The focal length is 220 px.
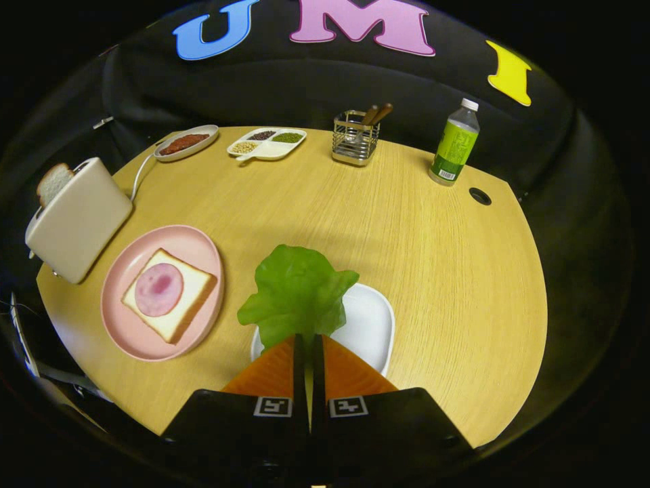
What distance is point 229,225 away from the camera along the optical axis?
0.317 meters

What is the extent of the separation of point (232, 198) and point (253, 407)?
36.6 cm

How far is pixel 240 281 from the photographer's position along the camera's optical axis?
25.8cm

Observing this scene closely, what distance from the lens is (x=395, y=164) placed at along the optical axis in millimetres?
420

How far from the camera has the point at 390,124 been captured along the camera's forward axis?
1.627 feet

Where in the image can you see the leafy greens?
(296, 291)

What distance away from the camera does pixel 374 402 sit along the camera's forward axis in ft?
0.204

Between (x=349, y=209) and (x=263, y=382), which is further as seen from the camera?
(x=349, y=209)

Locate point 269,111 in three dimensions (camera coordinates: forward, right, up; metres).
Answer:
(0.540, -0.157, 0.459)

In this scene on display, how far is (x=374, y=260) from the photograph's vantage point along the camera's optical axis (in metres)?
0.276

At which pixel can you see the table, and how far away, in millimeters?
[448,271], 265 millimeters

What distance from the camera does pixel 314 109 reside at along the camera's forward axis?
1.675 feet

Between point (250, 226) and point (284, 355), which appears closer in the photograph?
point (284, 355)

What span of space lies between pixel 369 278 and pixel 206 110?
31.36 inches

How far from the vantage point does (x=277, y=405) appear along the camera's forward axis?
0.197 feet

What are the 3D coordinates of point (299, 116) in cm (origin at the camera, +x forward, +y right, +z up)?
(54.4, -6.7, 42.4)

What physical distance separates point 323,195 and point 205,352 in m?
0.309

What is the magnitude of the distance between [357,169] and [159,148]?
0.597 m
